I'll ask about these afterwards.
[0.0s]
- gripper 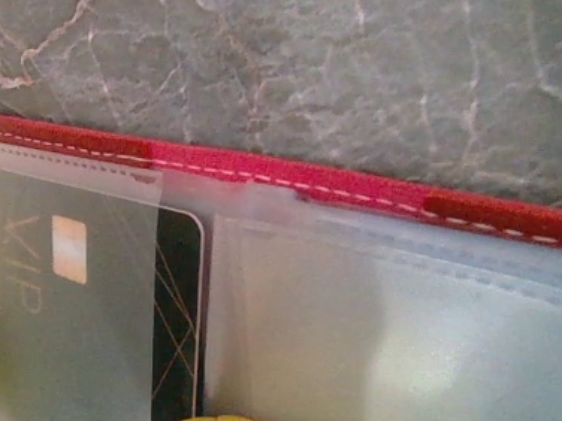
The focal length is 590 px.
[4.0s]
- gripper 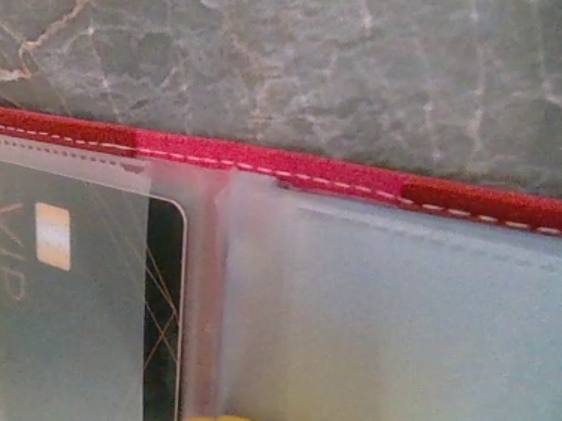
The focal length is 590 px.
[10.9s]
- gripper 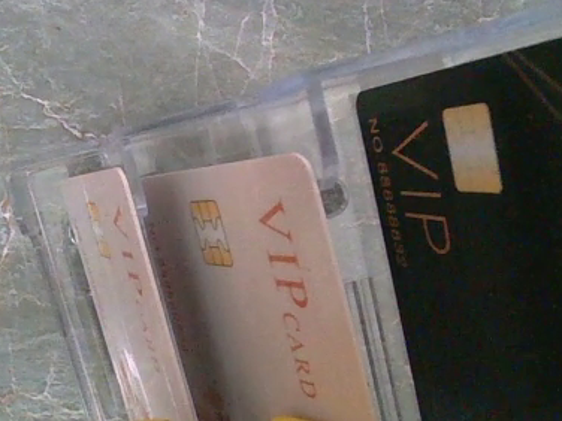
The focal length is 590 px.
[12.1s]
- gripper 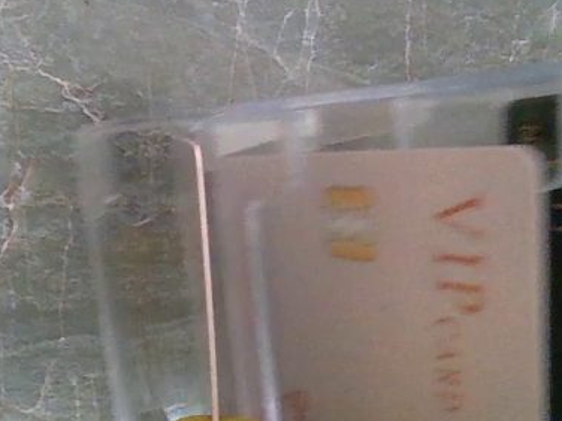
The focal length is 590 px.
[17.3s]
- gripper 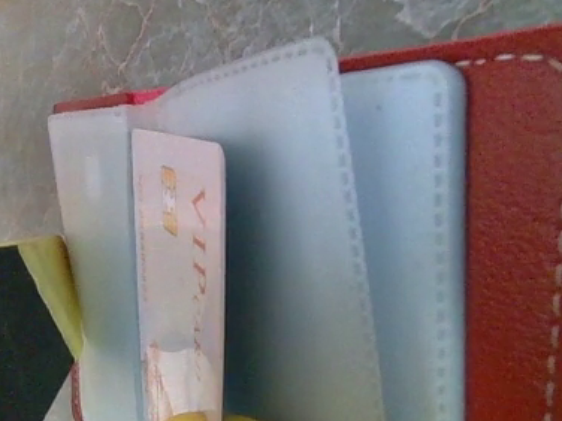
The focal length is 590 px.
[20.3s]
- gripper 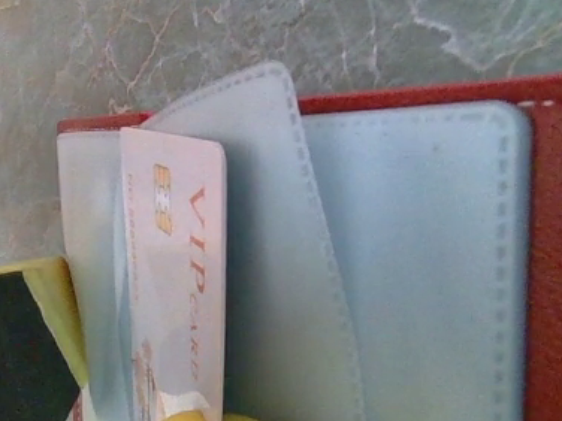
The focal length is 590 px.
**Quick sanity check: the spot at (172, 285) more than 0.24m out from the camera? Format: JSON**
{"answer": false}

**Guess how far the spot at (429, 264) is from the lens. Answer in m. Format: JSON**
{"answer_m": 0.068}

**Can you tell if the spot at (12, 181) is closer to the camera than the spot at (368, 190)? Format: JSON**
{"answer": false}

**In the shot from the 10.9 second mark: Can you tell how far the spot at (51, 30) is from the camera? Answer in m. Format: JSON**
{"answer_m": 0.132}

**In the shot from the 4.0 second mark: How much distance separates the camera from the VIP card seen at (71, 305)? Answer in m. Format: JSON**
{"answer_m": 0.105}

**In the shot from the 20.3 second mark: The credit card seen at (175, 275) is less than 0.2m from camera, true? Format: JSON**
{"answer": true}

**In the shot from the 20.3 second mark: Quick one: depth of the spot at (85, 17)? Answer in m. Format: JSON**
{"answer_m": 0.161}

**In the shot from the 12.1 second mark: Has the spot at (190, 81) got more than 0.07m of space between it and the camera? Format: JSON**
{"answer": true}

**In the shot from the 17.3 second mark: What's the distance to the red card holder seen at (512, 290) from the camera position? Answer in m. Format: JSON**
{"answer_m": 0.062}

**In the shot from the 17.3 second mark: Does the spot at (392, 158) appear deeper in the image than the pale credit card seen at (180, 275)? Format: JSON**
{"answer": false}

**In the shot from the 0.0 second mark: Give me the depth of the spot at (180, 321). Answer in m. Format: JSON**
{"answer_m": 0.094}

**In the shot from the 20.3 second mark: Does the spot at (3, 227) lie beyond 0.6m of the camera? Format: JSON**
{"answer": false}

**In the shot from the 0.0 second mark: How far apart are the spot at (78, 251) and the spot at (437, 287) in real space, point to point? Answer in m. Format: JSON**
{"answer_m": 0.063}

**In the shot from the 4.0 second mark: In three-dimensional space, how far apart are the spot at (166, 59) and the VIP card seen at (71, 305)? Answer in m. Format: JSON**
{"answer_m": 0.049}

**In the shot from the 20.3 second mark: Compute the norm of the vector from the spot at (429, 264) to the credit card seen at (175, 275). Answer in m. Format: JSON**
{"answer_m": 0.046}

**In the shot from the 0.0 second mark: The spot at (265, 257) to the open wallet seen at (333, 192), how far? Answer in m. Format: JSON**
{"answer_m": 0.015}

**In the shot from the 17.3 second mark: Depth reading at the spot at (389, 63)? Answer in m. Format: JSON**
{"answer_m": 0.073}

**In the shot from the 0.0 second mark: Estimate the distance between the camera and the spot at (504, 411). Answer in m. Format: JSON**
{"answer_m": 0.073}

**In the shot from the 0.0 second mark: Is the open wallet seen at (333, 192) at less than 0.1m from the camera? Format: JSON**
{"answer": true}

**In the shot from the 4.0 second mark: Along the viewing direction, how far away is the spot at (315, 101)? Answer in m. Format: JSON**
{"answer_m": 0.079}

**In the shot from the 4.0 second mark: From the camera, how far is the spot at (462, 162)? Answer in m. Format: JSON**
{"answer_m": 0.072}

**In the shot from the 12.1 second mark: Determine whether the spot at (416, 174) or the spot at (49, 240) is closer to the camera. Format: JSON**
{"answer": "spot at (416, 174)"}

